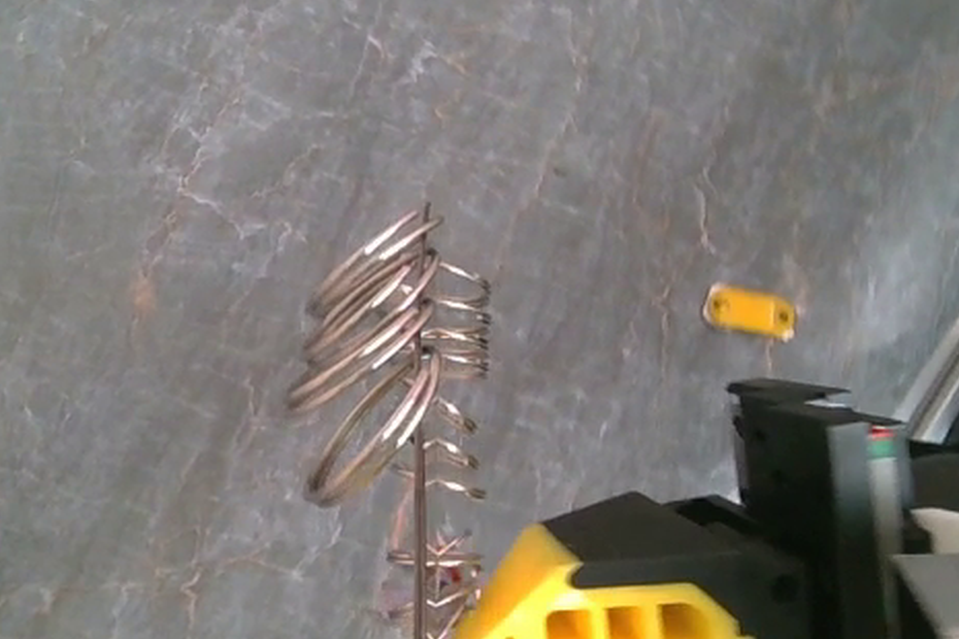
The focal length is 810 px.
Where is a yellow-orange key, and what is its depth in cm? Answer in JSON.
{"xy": [741, 310], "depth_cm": 44.5}
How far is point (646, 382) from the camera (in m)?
0.44
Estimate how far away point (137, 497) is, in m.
0.41
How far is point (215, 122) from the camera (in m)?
0.45
